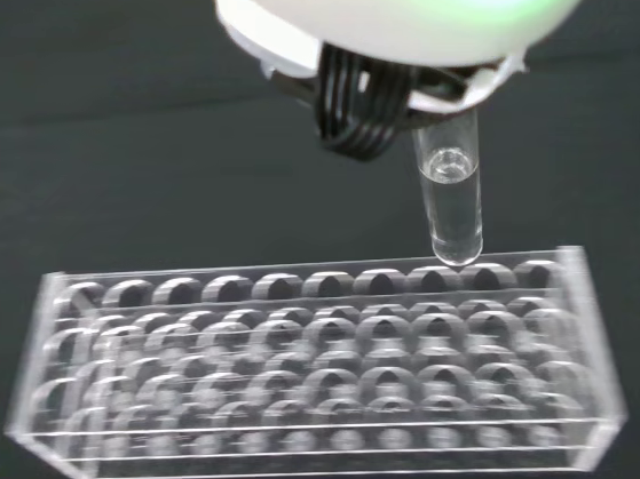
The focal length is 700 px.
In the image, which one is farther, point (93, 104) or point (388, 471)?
point (93, 104)

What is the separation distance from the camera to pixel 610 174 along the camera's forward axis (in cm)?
42.5

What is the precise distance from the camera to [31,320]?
1.360ft

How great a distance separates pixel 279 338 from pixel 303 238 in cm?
6.9

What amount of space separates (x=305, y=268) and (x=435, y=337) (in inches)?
3.42

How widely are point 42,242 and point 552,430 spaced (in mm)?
318

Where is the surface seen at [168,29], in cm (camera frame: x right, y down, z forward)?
(-11.7, -16.3, 54.7)

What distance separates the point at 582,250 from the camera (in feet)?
1.285

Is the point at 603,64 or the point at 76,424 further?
the point at 603,64

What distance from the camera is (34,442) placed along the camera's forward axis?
31.0 centimetres

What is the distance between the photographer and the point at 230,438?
35.8 cm

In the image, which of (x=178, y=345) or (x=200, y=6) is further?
(x=200, y=6)

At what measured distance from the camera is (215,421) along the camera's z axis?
1.196 ft

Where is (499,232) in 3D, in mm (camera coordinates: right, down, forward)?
(106, -4, 411)

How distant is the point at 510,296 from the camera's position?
385 mm

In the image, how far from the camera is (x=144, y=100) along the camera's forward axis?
506 mm

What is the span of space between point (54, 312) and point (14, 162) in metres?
0.194
